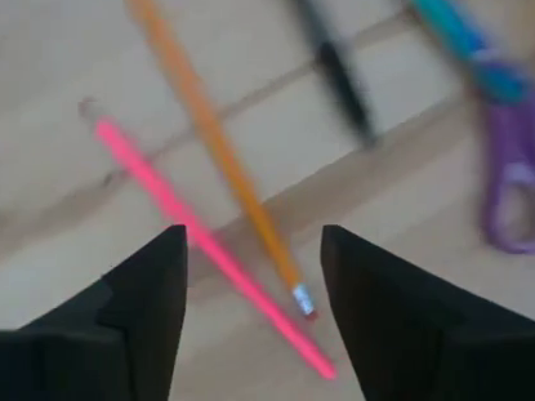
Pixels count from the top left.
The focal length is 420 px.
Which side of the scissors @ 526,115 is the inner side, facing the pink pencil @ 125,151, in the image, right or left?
Left
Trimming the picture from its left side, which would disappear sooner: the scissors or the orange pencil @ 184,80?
The orange pencil
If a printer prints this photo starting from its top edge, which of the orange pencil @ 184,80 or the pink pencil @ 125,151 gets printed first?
The orange pencil
